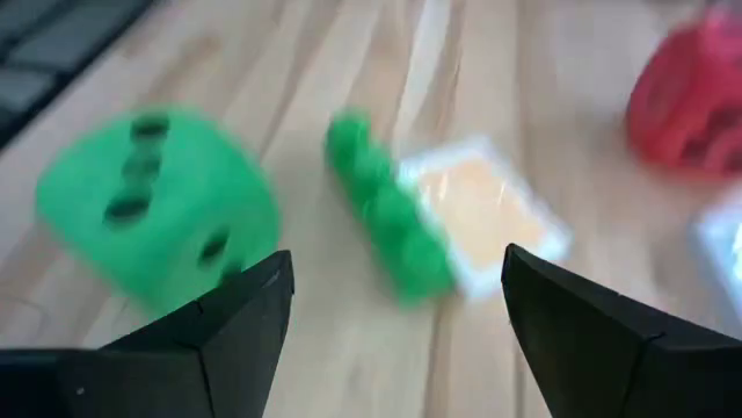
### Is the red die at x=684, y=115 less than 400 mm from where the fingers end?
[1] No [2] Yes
[2] Yes

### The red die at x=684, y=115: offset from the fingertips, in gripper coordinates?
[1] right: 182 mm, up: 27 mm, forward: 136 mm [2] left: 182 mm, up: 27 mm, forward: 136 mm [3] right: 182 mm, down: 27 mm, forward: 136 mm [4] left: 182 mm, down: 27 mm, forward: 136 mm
[1] right: 182 mm, up: 27 mm, forward: 136 mm

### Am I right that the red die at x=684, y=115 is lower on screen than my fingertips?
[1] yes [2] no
[2] no

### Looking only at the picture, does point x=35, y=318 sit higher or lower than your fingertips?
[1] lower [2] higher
[1] lower

